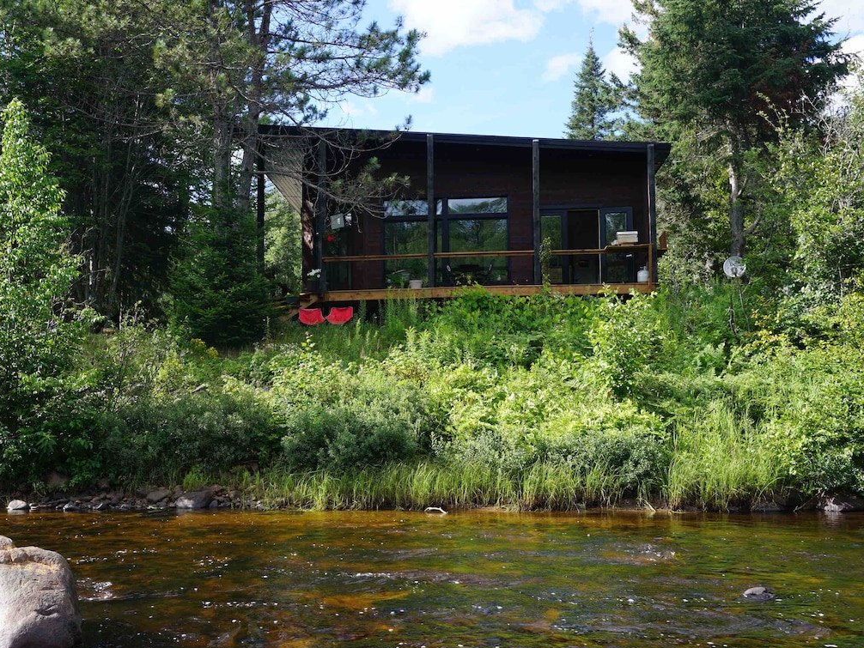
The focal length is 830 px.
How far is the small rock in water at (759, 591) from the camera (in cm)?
646.1
